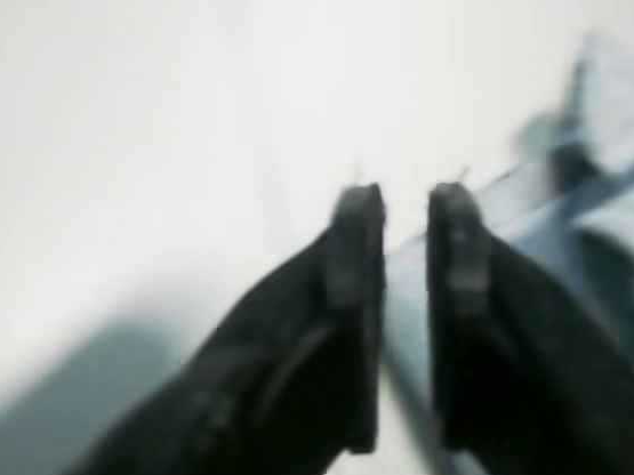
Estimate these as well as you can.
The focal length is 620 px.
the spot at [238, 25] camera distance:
23.2 cm
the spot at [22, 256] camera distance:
18.9 cm
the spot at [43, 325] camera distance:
18.7 cm
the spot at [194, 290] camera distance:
20.6 cm
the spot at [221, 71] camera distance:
22.5 cm
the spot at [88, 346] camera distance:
19.0 cm
